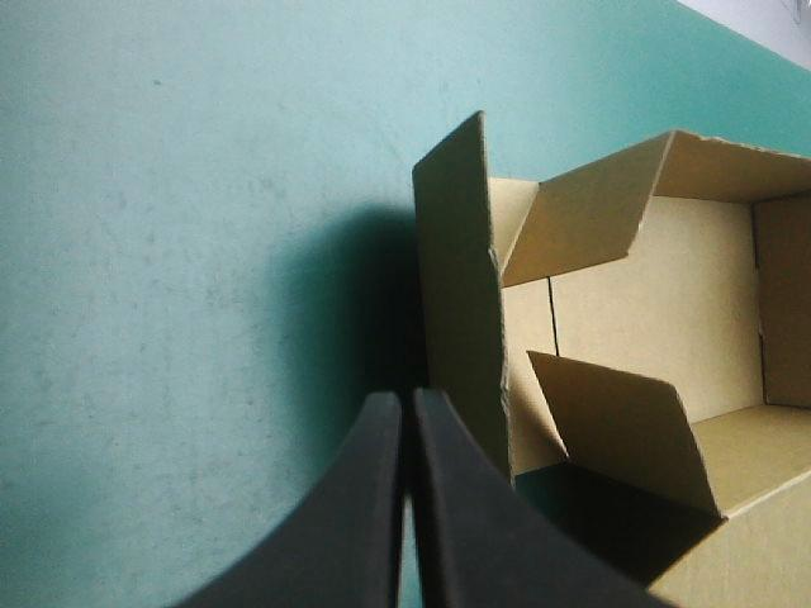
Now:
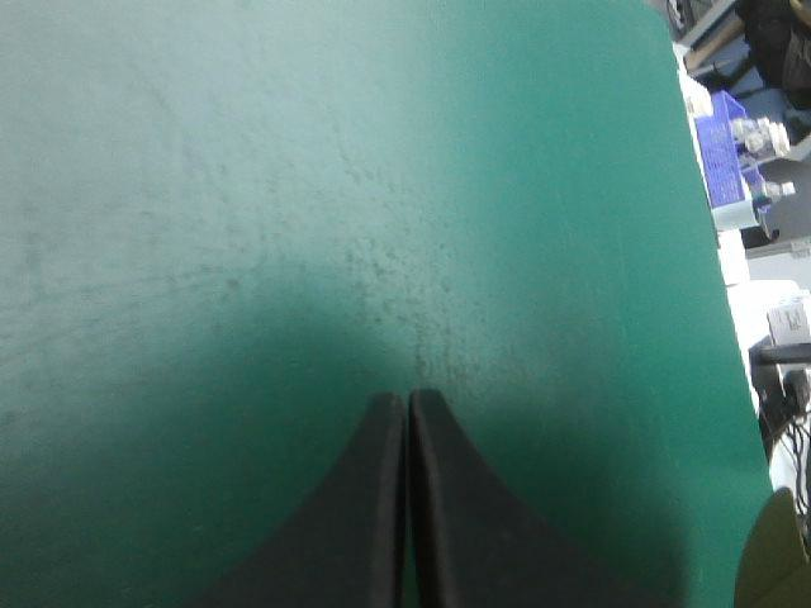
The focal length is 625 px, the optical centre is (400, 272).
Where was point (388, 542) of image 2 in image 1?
on the gripper
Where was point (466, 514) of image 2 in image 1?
on the gripper
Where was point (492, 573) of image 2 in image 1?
on the gripper
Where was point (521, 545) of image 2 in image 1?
on the gripper
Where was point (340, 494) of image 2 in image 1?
on the gripper
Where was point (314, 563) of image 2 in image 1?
on the gripper
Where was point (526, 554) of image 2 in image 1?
on the gripper
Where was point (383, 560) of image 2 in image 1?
on the gripper
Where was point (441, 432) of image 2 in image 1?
on the gripper
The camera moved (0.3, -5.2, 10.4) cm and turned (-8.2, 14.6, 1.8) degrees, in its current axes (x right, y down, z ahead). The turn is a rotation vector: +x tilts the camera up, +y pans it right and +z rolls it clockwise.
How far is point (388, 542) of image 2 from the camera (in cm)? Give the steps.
Same point in image 1: it moves with the camera, so can't triangulate
Depth by eye ≈ 7.3 cm
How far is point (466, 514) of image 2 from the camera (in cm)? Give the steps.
Same point in image 1: it moves with the camera, so can't triangulate
Depth by eye ≈ 7.6 cm
